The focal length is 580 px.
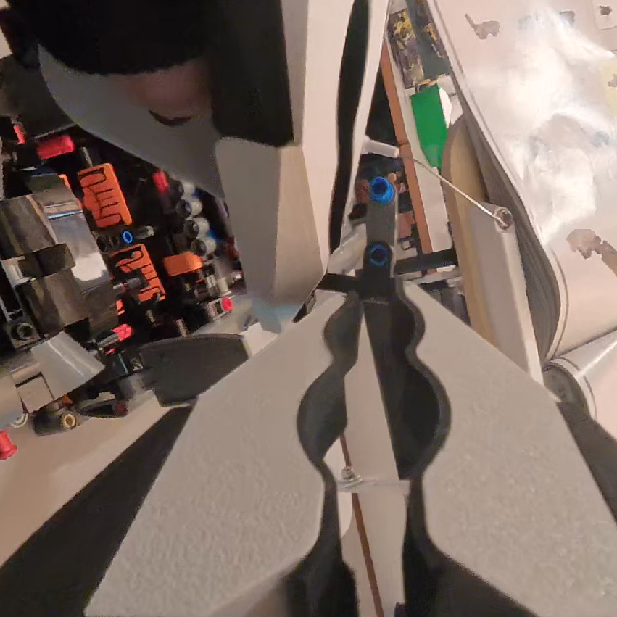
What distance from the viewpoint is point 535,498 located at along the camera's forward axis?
73 millimetres

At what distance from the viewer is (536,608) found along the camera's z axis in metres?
0.06

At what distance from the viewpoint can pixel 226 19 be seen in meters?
0.09

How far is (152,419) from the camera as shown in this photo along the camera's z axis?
28.8 cm

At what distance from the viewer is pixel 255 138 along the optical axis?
0.10m

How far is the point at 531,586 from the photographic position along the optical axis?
0.06 meters

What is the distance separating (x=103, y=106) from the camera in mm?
124

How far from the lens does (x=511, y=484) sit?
0.249ft

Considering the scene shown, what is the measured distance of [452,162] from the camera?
13.41 inches

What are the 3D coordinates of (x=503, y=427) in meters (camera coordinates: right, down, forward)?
(0.031, 0.019, 0.086)

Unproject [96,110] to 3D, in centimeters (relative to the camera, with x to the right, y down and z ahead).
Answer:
(-4.1, -3.9, 12.6)
